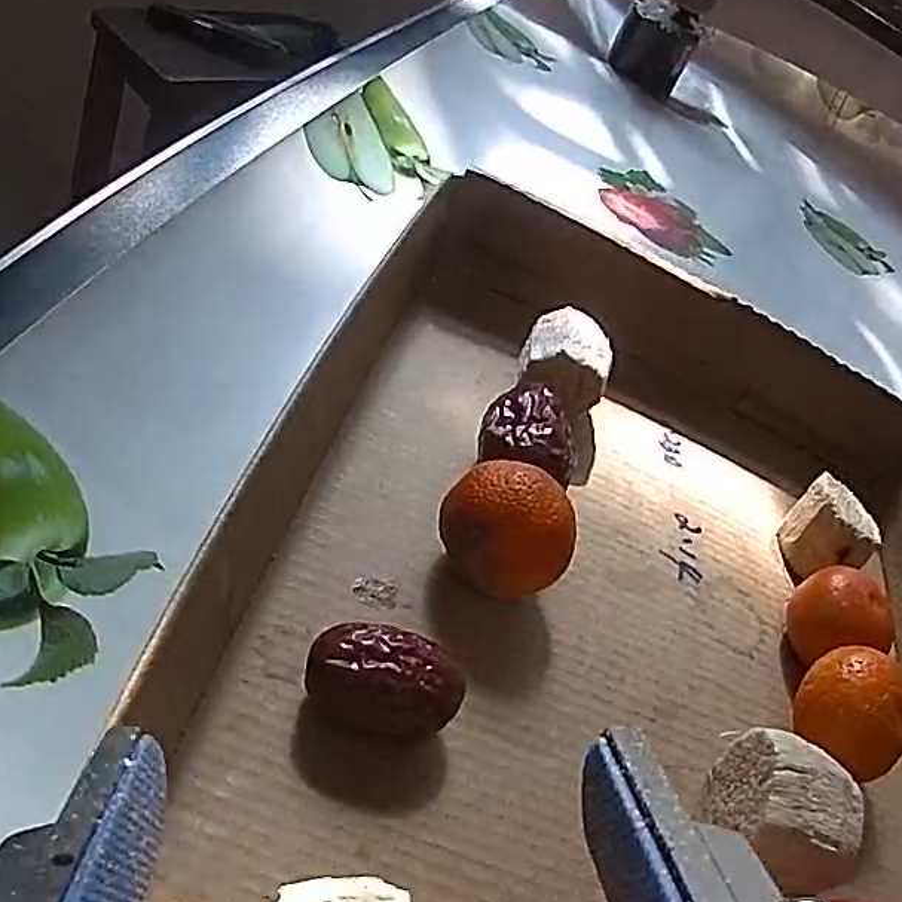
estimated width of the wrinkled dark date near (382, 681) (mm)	22
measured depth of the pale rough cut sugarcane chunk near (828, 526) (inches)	10.1
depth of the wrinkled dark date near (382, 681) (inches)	6.9
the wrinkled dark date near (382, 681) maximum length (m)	0.032
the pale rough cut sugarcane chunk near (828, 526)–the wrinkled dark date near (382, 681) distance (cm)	16.2
